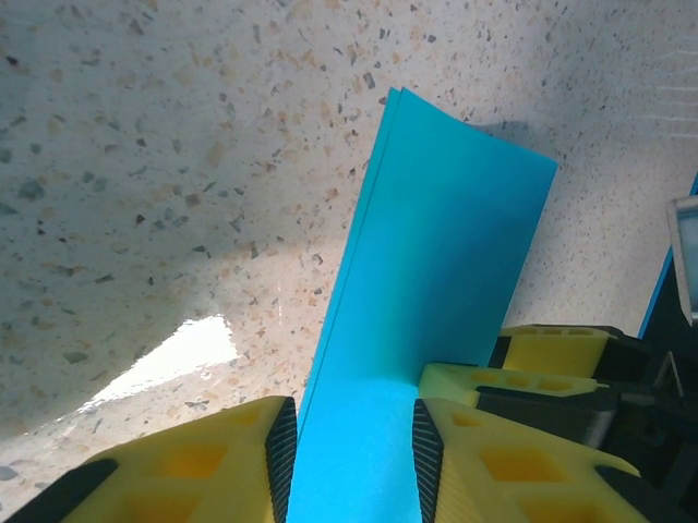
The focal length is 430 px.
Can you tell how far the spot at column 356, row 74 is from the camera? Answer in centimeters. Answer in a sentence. I'd say 11.3 cm.
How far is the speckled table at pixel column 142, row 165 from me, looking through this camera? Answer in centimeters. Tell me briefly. About 8.5 cm from the camera.
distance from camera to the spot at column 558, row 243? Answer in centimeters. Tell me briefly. Approximately 24.6 cm.
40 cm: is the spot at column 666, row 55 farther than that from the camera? nope
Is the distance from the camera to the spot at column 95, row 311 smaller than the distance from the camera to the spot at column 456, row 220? yep
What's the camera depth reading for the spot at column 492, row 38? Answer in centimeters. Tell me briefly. 14.7 cm from the camera.
